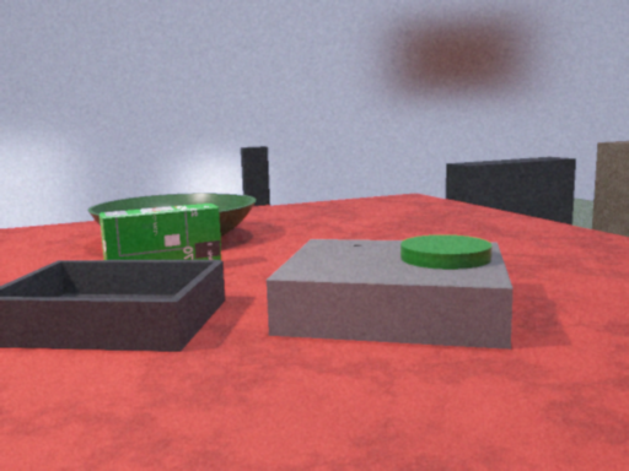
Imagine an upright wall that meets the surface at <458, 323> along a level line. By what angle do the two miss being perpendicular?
90°
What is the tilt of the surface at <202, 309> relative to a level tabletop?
90°
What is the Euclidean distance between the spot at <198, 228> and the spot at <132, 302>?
6 inches
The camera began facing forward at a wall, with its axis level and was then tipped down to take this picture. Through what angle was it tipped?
11°
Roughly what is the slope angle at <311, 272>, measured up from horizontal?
0°
